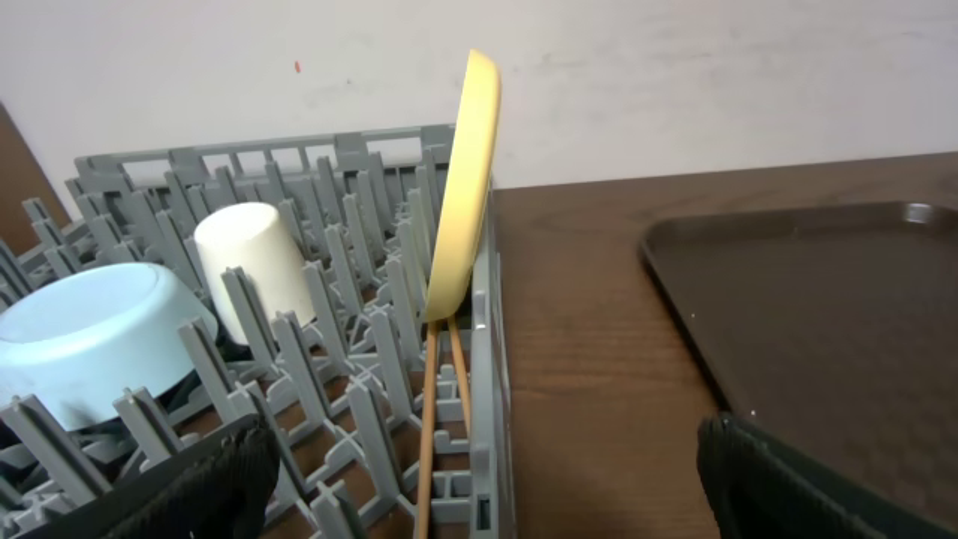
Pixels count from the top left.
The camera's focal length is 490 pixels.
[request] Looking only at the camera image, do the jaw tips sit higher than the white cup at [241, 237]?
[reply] No
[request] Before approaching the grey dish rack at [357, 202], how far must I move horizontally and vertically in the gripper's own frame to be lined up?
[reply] 4.0 inches to the left, 2.1 inches down
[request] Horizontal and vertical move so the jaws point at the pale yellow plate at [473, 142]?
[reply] 0.2 inches to the left, 0.8 inches up
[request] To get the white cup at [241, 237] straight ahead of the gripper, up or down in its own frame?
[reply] Down
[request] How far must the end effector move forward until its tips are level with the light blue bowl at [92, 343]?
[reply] 5.5 inches
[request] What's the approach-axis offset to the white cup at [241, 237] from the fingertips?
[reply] 8.9 inches
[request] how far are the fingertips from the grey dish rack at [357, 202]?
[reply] 13.1 inches
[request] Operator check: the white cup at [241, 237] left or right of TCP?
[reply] Left
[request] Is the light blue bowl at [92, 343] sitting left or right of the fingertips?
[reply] Left
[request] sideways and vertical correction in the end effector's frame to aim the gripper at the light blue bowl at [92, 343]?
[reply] 8.1 inches to the left, 2.9 inches down
